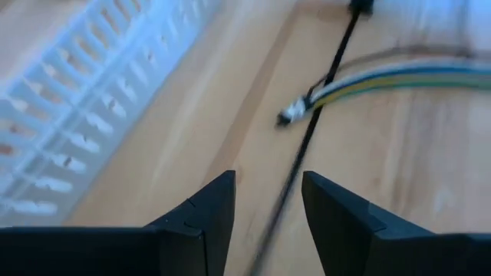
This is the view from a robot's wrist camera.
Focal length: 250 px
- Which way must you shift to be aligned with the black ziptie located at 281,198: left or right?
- right
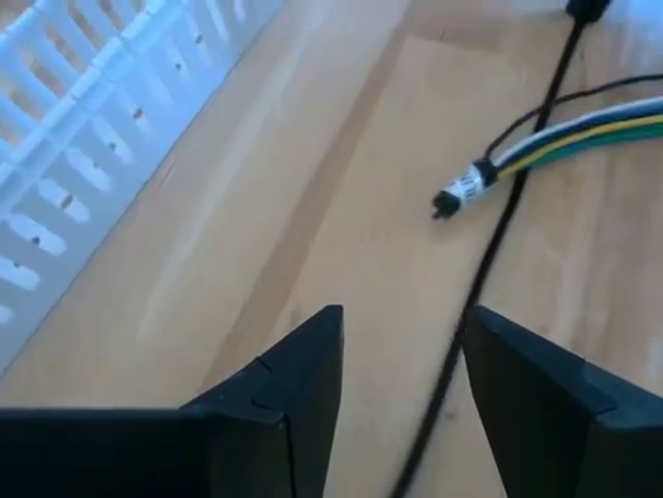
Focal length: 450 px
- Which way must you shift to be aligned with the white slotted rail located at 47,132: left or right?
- left
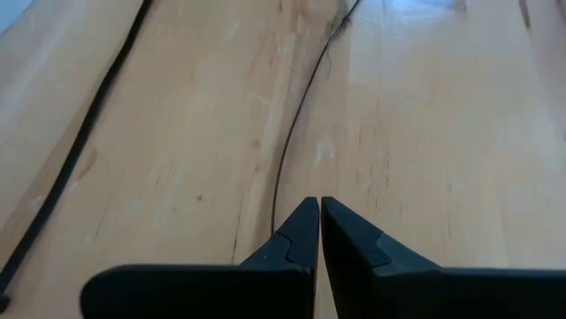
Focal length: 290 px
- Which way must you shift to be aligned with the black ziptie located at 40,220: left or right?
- left
